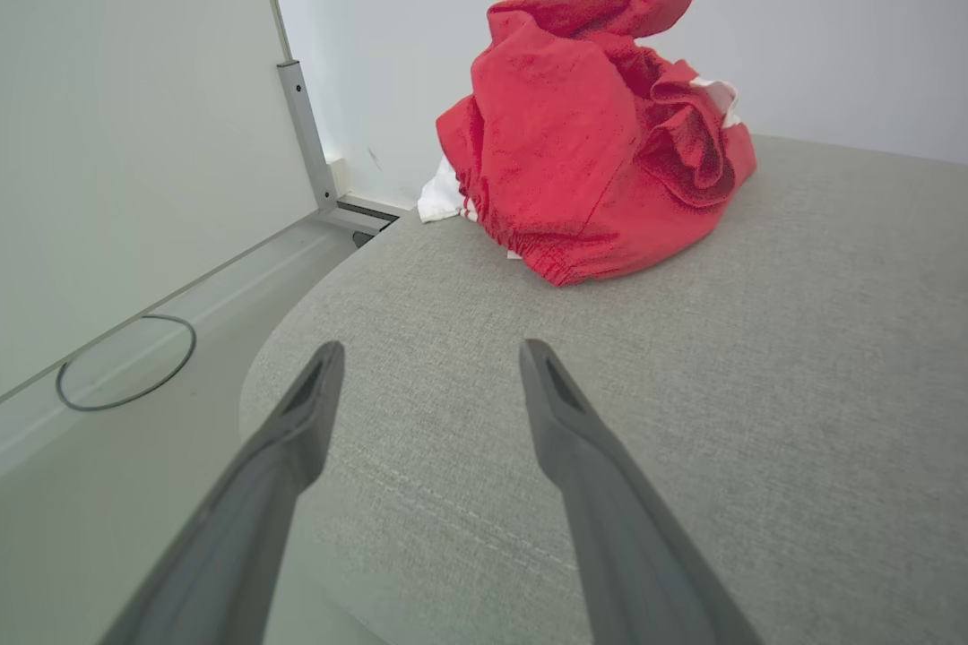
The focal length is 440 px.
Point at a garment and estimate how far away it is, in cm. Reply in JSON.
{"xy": [595, 140], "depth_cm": 23.8}
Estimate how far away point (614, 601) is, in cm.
6.3
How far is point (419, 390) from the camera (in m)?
0.24
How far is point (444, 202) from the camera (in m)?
0.34
